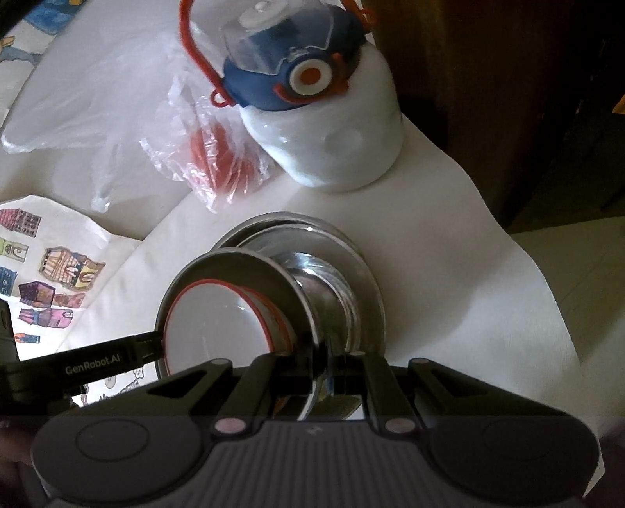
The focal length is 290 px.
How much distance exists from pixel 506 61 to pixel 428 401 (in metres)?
0.287

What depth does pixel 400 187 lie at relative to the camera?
0.216 metres

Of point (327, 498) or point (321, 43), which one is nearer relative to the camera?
point (327, 498)

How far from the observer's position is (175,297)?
0.166 meters

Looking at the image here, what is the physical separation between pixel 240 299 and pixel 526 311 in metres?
0.186

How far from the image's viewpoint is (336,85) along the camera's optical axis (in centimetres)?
13.4

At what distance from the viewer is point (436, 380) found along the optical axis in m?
0.075

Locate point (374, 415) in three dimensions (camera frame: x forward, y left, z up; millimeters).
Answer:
(60, -14, -33)

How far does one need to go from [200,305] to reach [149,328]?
8.06 inches

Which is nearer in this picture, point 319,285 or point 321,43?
point 321,43

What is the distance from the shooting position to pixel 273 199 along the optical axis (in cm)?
26.0

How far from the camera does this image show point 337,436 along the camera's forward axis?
0.169 feet

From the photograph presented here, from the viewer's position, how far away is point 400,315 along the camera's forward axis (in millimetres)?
197

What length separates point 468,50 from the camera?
147 millimetres

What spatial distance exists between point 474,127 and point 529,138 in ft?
0.574

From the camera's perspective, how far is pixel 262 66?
0.123 metres

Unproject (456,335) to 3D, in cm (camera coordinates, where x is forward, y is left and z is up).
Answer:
(18.0, -9.7, -4.4)

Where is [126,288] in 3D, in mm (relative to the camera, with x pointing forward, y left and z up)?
(324, 252, -22)

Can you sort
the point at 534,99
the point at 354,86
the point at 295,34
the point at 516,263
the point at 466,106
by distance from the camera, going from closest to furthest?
1. the point at 295,34
2. the point at 354,86
3. the point at 516,263
4. the point at 466,106
5. the point at 534,99

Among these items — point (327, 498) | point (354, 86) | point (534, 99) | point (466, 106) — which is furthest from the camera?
point (534, 99)

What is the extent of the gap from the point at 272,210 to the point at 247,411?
0.714 ft

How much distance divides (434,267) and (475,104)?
168 millimetres

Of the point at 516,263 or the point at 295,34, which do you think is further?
the point at 516,263
